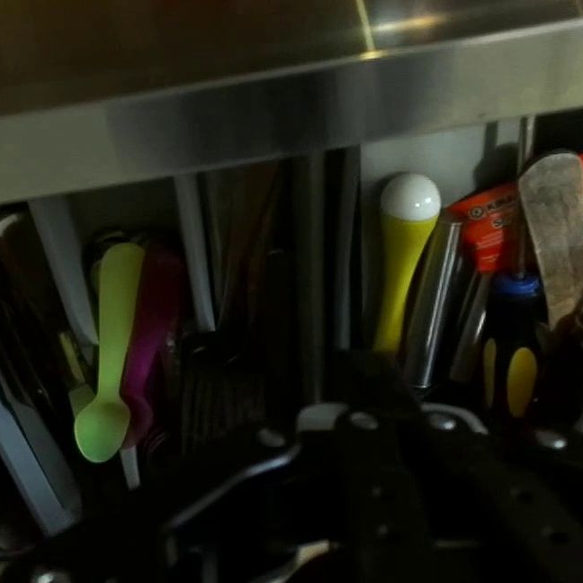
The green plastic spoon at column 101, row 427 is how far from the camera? It's about 39.4 centimetres away.
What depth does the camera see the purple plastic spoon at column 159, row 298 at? Approximately 33.4 centimetres.
